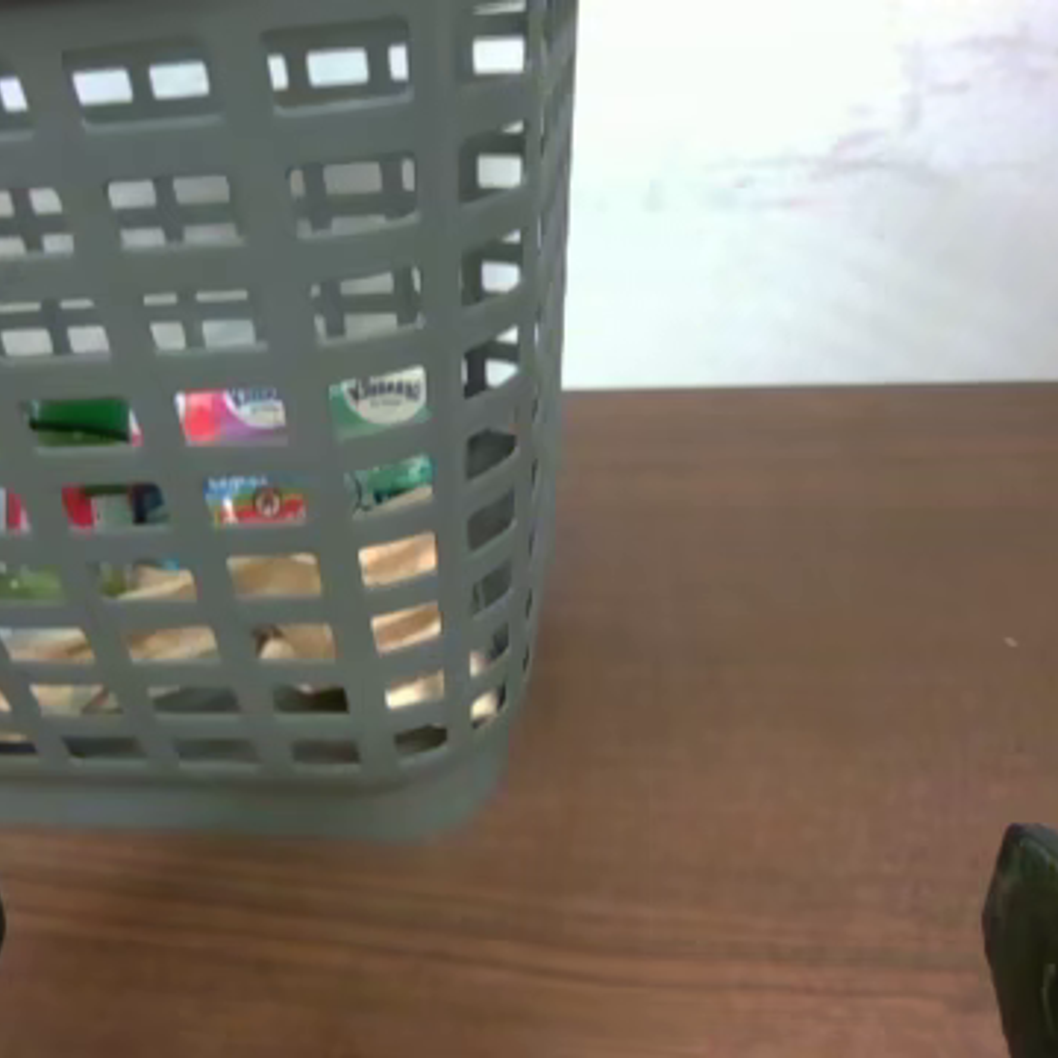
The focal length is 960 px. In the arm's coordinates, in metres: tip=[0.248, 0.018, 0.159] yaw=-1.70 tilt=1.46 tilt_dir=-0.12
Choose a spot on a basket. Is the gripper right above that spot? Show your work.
Basket: at (72, 733)
Where the gripper would land: below the image
Error right in the image ~ -0.140 m
Error up in the image ~ 0.150 m
Image right, in the arm's axes = (cos(yaw), sin(yaw)) = (cos(-1.70), sin(-1.70)) = (-0.129, -0.992)
Image up, in the arm's axes = (-sin(yaw), cos(yaw)) = (0.992, -0.129)
Move = error right * image right + error up * image up = -0.140 * (-0.129, -0.992) + 0.150 * (0.992, -0.129) = (0.167, 0.120) m
Target = tip + move = (0.248, 0.018) + (0.167, 0.120) = (0.415, 0.138) m
Length of the move = sqrt(0.167**2 + 0.120**2) = 0.206 m
Lined up (within 0.02 m)? 0.206 >= 0.02, so no
